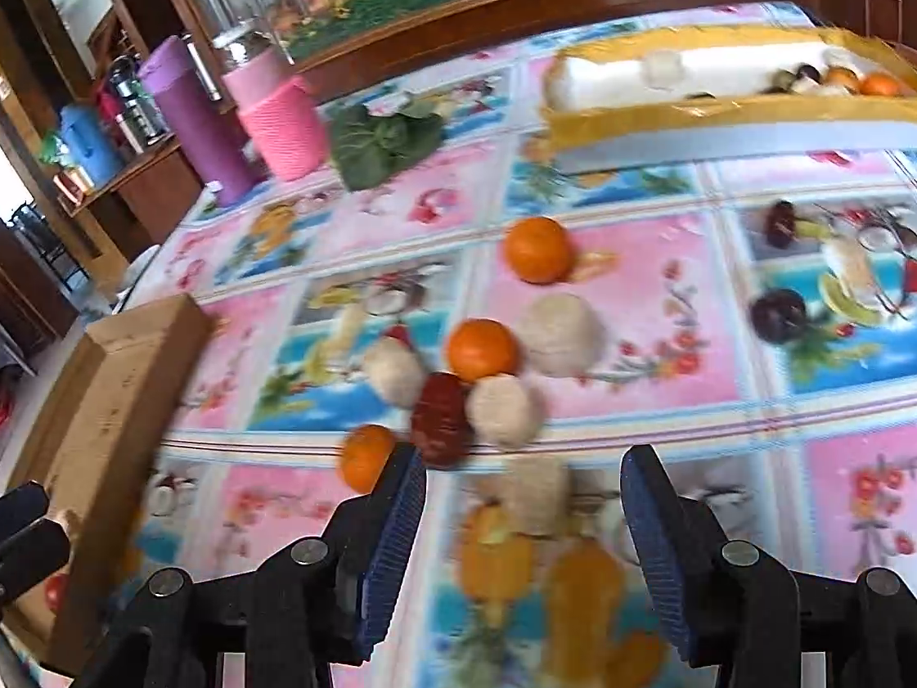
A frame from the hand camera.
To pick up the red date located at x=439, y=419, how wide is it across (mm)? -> 25 millimeters
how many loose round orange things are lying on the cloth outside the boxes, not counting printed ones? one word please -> three
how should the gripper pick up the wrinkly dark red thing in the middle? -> close the jaws gently around its sides so it doesn't get squashed or knock the things touching it.
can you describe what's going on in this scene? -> a black two-fingered gripper is reaching over a table with a colourful patterned cloth, where small round orange, pale and dark red items are scattered. there's an open cardboard box on the left and a yellow-trimmed box with more items at the back right. some tall pink and purple containers and a bunch of green leaves sit towards the back.
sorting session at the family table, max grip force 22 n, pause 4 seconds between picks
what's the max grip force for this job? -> the max grip force is 22 n.
